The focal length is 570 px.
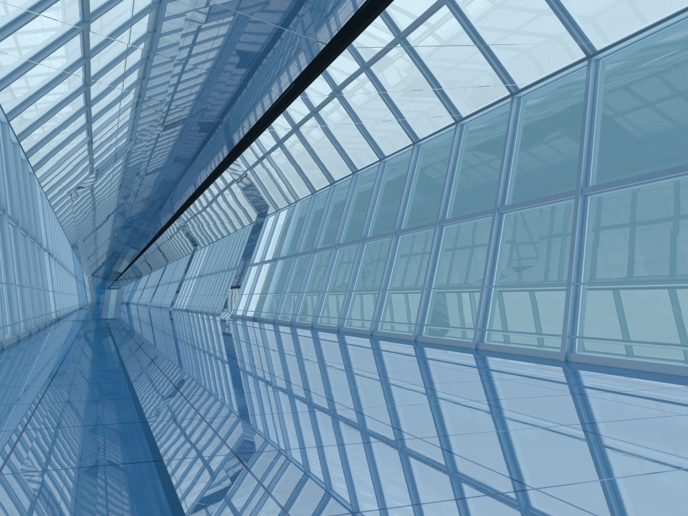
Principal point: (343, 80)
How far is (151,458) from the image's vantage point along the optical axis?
2675 mm

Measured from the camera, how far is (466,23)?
680 cm

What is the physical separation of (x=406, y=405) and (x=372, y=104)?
6057mm

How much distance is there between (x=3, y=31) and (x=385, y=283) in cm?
927

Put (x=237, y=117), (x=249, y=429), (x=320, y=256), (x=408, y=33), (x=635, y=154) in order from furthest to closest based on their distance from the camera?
(x=635, y=154) > (x=320, y=256) > (x=237, y=117) > (x=408, y=33) > (x=249, y=429)

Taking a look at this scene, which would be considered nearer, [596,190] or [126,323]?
[596,190]

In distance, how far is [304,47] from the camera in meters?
6.98

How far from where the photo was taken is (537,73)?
979cm

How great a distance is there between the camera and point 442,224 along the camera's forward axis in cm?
1167

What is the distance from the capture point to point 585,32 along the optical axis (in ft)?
26.3

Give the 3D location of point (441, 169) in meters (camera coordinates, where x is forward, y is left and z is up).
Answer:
(41.95, -7.21, -6.56)

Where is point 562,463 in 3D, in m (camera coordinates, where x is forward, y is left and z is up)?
(2.64, -1.01, -1.78)

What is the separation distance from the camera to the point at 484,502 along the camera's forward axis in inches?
83.4

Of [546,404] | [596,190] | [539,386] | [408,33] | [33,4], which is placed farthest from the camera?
[596,190]

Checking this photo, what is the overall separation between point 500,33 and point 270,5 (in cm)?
308

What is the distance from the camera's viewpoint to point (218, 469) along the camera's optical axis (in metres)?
2.51

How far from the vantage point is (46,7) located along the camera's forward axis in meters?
7.36

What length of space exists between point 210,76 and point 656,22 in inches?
256

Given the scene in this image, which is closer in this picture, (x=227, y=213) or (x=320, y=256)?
(x=227, y=213)

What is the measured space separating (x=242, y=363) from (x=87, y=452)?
420 cm

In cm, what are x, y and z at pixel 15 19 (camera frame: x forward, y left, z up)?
(788, 456, 84)

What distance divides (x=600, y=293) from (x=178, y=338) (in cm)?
4245

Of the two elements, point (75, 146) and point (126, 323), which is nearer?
point (75, 146)
